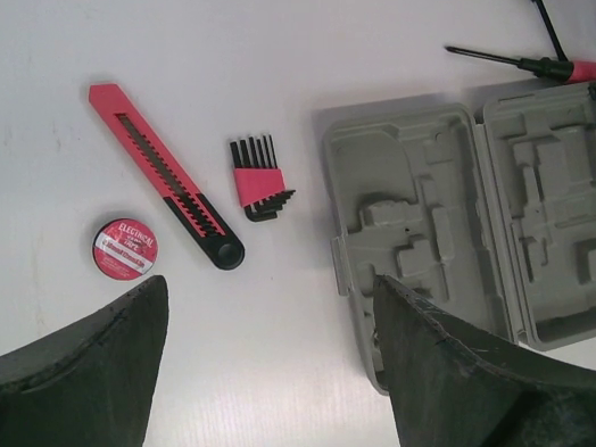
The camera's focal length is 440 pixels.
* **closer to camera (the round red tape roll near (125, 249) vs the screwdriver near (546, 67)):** round red tape roll
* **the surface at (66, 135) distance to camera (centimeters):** 30.2
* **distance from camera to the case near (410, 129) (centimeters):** 34.5
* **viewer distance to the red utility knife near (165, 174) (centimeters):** 30.3
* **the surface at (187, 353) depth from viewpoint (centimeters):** 31.2
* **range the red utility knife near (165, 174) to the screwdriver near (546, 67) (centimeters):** 32.1
